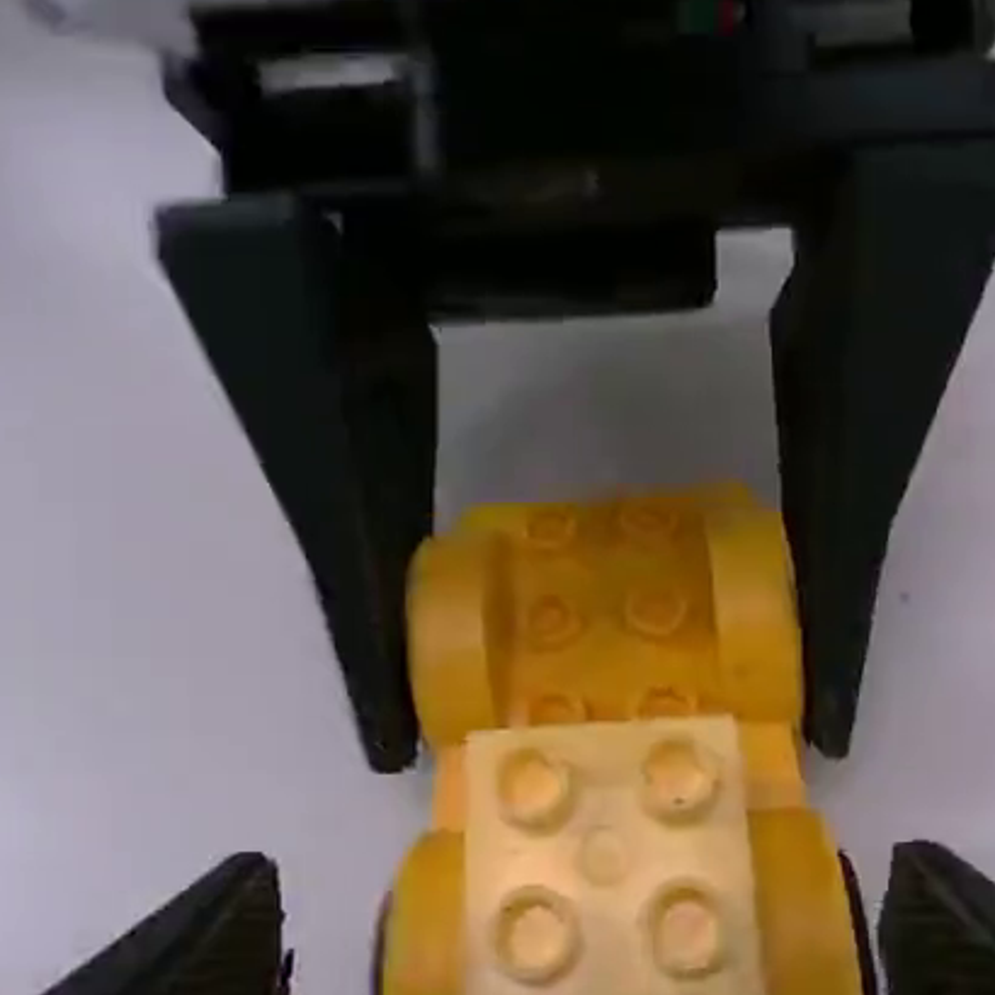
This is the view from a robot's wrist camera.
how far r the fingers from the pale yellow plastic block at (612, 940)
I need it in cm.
1.4cm.

